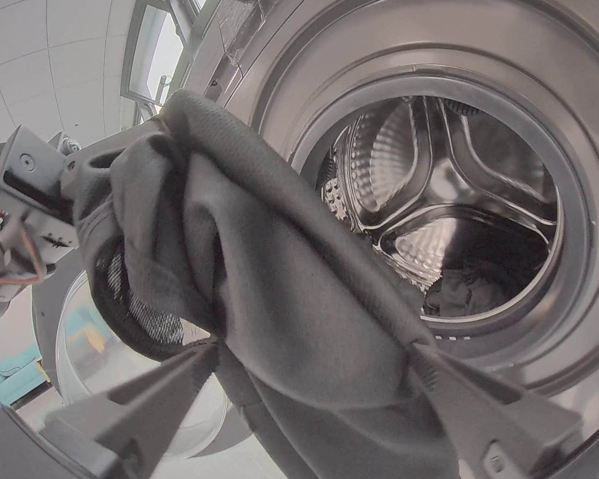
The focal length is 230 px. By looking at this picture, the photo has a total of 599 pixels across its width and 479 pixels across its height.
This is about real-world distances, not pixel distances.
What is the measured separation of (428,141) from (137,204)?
1.469ft

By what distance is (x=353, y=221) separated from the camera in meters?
0.578

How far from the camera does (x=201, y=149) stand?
8.3cm

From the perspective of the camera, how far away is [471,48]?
0.094 meters

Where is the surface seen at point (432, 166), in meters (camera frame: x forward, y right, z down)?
(0.375, 0.251, -0.137)

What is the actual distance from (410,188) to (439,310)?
25.4 cm

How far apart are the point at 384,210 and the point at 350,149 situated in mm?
168

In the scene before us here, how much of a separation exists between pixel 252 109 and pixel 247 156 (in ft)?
0.674

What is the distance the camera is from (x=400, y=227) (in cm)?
50.2

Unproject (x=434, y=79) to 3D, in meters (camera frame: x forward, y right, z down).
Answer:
(0.116, 0.090, -0.108)

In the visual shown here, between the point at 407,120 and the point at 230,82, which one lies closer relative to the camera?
the point at 230,82

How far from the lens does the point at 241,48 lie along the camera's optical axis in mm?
198

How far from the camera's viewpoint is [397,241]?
20.55 inches

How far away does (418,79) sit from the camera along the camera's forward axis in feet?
0.404

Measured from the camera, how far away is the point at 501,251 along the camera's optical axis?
0.336 meters

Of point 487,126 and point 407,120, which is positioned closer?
point 487,126

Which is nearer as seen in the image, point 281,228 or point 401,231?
point 281,228

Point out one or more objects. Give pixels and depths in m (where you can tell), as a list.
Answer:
- drum (465, 288): 0.334 m
- garment (272, 288)
